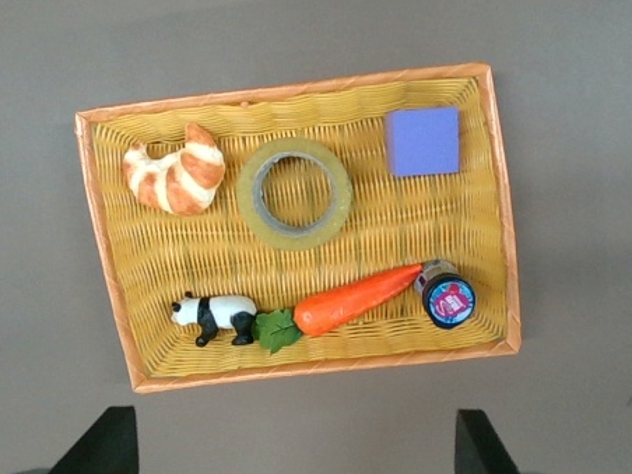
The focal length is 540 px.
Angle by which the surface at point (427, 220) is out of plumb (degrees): 88 deg
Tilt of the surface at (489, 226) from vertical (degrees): 23 deg
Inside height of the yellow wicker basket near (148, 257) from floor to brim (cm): 6.5cm
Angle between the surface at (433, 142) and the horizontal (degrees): 1 deg
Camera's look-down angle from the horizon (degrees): 81 deg
